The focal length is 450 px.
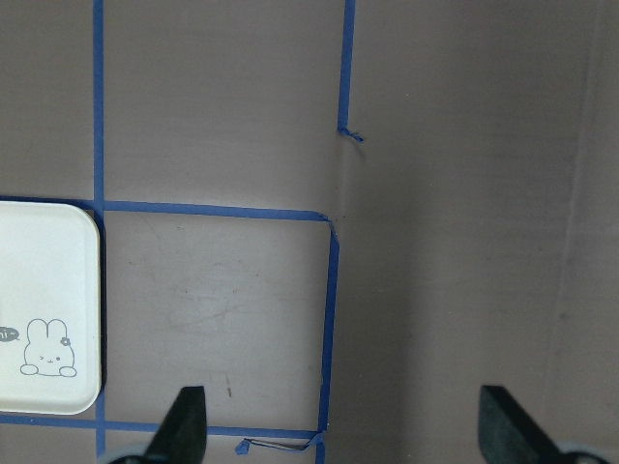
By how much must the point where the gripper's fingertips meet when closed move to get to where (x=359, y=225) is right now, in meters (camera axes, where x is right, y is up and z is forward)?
(0.036, 0.066, 0.297)

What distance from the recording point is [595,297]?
47.0 cm

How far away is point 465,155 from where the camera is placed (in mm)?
448

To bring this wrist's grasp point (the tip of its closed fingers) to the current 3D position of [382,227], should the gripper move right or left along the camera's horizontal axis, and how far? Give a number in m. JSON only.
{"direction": "right", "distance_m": 0.060}

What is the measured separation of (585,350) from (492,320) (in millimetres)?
107

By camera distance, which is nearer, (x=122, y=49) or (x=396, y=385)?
(x=122, y=49)

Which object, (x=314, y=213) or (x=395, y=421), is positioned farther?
(x=395, y=421)

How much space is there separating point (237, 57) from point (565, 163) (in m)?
0.342

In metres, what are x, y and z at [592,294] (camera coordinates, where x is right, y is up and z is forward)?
(0.294, -0.063, 0.469)

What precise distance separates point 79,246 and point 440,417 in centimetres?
42.0

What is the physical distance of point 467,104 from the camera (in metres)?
0.441

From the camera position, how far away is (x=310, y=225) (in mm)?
457

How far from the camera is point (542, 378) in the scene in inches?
18.95

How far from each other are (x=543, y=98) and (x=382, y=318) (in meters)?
0.272

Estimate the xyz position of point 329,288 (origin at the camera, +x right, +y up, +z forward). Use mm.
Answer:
(18, -57, 466)

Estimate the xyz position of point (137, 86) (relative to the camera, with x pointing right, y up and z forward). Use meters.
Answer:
(-0.169, 0.144, 0.436)

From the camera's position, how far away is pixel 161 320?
18.46 inches

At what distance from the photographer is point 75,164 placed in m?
0.446

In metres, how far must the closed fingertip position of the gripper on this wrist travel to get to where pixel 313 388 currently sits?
0.338

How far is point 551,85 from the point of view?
1.442ft

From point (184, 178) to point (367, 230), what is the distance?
191 millimetres

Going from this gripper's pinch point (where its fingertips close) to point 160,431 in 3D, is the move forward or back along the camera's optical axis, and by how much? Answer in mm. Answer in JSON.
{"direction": "back", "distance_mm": 43}

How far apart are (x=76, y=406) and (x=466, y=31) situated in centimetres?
55.5

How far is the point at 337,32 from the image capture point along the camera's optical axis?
0.431 meters

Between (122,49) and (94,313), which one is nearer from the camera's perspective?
(122,49)
